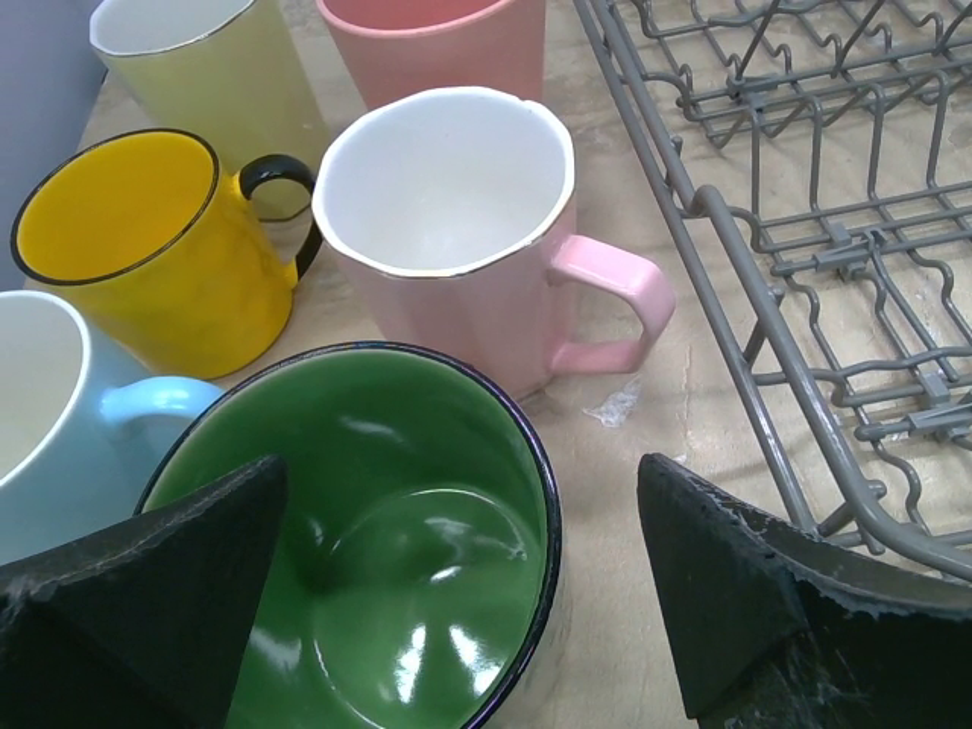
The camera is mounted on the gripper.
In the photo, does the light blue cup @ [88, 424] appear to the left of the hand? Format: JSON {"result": true}
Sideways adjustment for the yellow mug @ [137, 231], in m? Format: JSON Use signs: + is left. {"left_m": 0.169}
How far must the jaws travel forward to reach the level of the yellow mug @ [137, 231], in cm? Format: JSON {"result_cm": 16.8}
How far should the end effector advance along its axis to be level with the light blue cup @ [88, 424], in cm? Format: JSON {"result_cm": 2.2}
